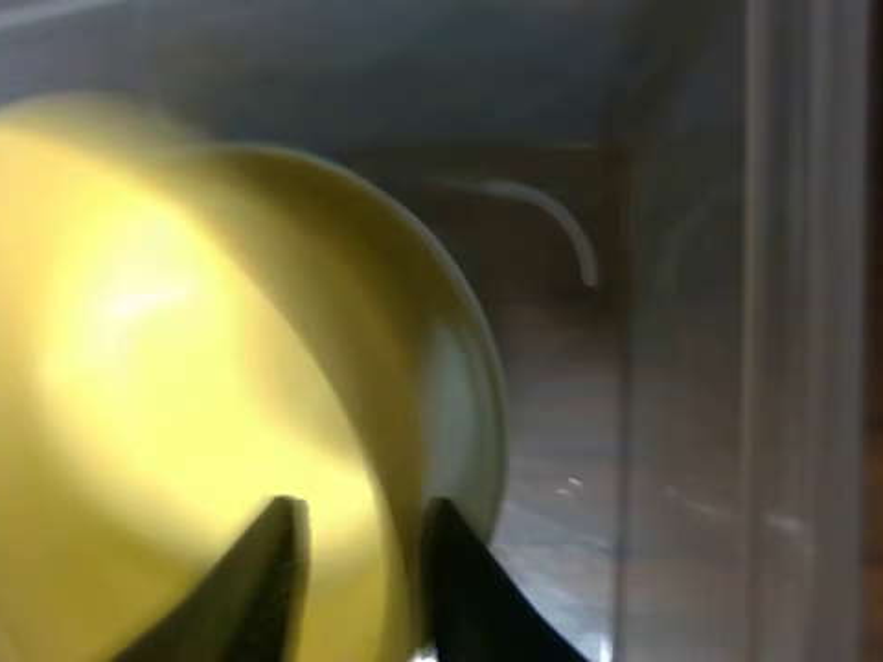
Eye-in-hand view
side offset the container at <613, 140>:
Right 6.8 centimeters.
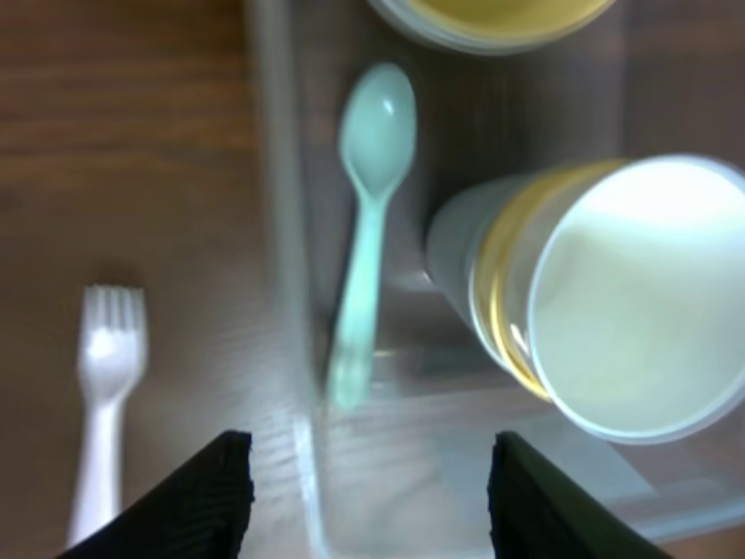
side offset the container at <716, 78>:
Right 18.1 centimeters.
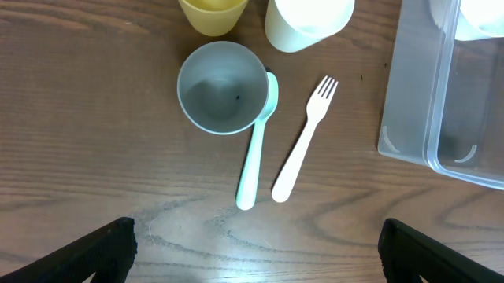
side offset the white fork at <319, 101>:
Right 8.0 centimeters.
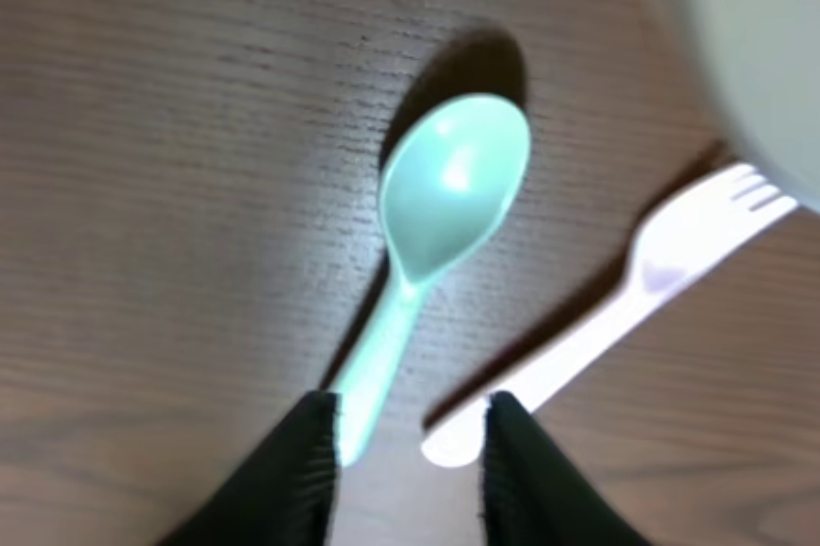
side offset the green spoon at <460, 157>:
Right 1.5 centimeters.
